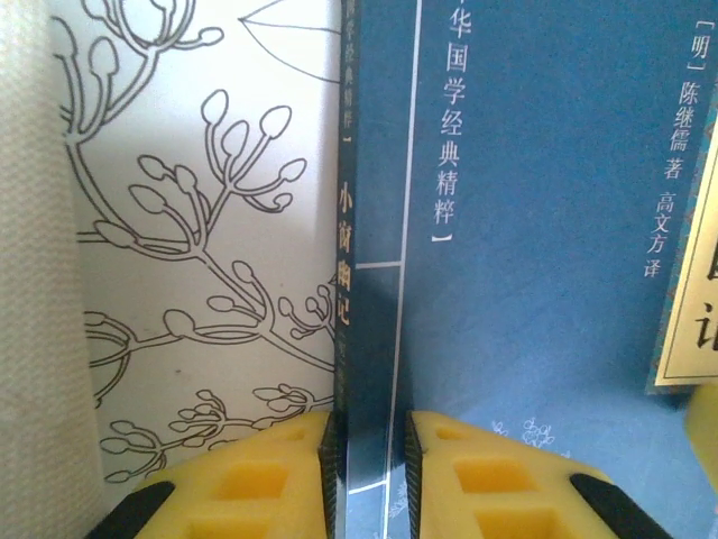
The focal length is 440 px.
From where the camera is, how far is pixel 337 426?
3.60 inches

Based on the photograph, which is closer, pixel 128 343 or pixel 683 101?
pixel 128 343

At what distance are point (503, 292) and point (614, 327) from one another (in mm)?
36

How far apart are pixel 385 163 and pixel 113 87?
0.042 m

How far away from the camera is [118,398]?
73 millimetres

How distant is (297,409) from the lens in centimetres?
9.0

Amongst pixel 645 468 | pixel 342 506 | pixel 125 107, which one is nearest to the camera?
pixel 125 107

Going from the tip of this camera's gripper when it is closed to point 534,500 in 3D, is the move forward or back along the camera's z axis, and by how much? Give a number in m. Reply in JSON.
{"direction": "back", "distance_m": 0.036}

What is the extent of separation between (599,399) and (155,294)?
0.108 meters

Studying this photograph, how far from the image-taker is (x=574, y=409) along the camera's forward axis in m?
0.110

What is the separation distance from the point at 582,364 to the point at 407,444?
2.13 inches

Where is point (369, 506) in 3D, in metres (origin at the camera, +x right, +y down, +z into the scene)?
(0.001, 0.052, 0.095)

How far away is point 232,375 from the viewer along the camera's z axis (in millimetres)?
81

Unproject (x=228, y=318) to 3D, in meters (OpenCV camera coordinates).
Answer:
(-0.024, 0.009, 0.078)

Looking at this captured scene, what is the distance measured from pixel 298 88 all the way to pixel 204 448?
68 millimetres

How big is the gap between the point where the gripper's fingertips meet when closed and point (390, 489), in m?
0.015

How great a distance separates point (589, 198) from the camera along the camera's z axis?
93 mm

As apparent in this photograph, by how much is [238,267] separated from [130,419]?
1.26 inches

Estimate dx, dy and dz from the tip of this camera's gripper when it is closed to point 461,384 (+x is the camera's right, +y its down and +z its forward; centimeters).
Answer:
(2.0, -0.9, 0.1)

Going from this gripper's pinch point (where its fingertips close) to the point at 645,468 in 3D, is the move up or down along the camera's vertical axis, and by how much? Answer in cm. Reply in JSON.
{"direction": "down", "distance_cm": 2.4}

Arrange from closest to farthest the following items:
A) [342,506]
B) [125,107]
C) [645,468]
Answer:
[125,107] < [342,506] < [645,468]

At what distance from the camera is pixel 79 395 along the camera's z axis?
0.220 ft

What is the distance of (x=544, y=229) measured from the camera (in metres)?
0.091

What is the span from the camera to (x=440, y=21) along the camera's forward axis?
0.235ft

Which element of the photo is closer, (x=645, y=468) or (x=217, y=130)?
(x=217, y=130)

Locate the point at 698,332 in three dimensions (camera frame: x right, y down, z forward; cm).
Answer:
(8.8, 1.7, 11.4)

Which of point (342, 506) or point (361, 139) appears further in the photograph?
point (342, 506)
